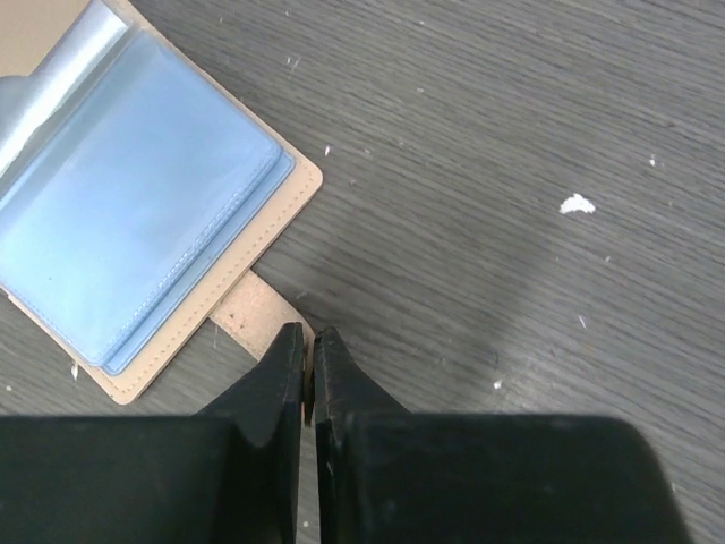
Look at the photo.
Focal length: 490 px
does the pockets @ 126,193 exceed 37 cm in distance from the camera
a. No
b. Yes
a
does point 210,223 exceed 10 cm in distance from the camera
a. Yes
b. No
a
does point 499,129 exceed 7 cm in distance from the camera
a. Yes
b. No
a
does point 247,498 exceed 10 cm in distance from the camera
a. No
b. Yes
a
